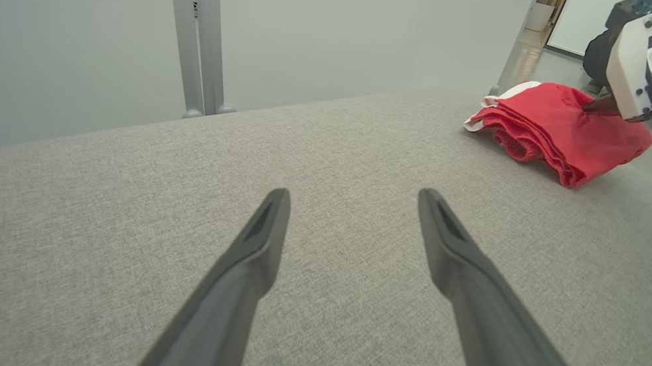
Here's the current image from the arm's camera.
1. Work out how much farther the spot at x=312, y=68 lies from the camera than the spot at x=386, y=168 does. In inches, please.
Around 17.7 inches deeper.
2. How far is the spot at x=342, y=95 from the spot at x=314, y=18? In inches, please.
8.5 inches
3. What's the z-distance of the spot at x=221, y=135 from the camera? In inches, please.
That's 12.7 inches.
4. How far does the spot at x=99, y=301 lie from the point of view of this shot? In inches, please.
Estimated at 6.4 inches.
5. the spot at x=462, y=291 further than 1 inch from cam
yes
